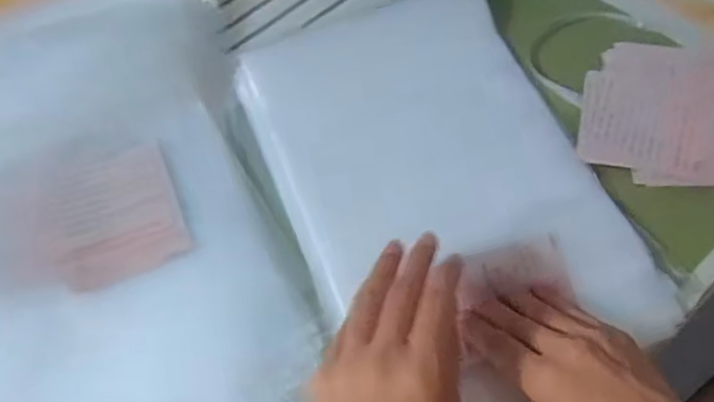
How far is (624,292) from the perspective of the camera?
1.218 feet

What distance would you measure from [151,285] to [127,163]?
0.10 meters

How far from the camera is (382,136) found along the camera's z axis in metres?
0.46

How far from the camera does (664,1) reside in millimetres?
482

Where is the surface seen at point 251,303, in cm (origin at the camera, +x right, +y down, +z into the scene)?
(-6.9, 7.0, 40.8)

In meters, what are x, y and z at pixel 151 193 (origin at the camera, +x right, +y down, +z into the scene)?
(-0.144, -0.003, 0.462)

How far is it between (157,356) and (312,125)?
0.20 metres

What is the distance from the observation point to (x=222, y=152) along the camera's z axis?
1.557 ft

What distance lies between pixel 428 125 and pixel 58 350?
297 millimetres

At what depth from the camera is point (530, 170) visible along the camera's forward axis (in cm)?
42.7

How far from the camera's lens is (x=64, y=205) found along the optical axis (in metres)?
0.46

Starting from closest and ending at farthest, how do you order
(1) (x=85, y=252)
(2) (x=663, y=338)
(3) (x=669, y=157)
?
(2) (x=663, y=338) < (3) (x=669, y=157) < (1) (x=85, y=252)

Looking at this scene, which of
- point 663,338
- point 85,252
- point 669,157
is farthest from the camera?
point 85,252

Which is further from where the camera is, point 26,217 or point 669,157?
point 26,217

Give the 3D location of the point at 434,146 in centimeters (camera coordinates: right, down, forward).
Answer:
(6.2, -4.1, 45.6)

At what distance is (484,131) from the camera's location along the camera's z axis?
452mm

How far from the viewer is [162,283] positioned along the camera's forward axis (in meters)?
0.43

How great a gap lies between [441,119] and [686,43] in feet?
0.70

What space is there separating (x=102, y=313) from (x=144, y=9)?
238mm

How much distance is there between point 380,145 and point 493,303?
16.3 cm

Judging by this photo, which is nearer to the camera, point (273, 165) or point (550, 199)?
point (550, 199)

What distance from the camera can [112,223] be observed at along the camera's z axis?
455 mm
